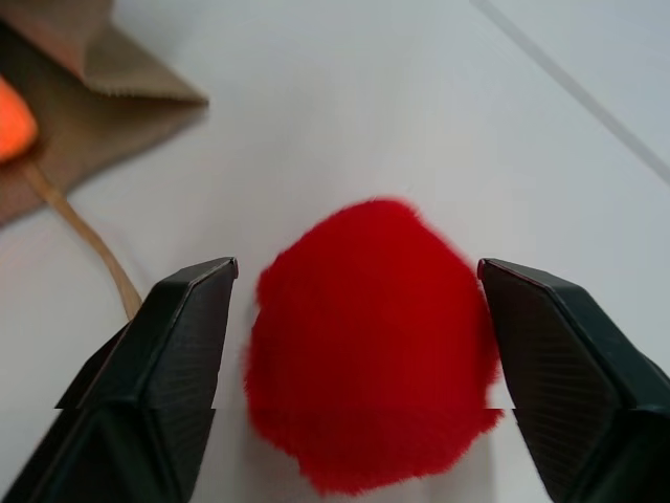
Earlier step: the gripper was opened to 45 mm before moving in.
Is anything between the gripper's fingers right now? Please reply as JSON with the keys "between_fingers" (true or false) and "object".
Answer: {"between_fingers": true, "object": "fuzzy red object"}
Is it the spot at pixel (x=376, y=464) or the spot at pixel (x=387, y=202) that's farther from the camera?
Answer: the spot at pixel (x=387, y=202)
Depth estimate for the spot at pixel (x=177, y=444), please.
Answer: 0.064 m
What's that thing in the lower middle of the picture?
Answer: A fuzzy red ball
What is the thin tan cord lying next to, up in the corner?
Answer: A brown paper-like item
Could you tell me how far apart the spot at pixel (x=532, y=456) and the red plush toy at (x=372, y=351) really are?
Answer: 0.033 m
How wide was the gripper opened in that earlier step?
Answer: The gripper was opened to 45 mm.
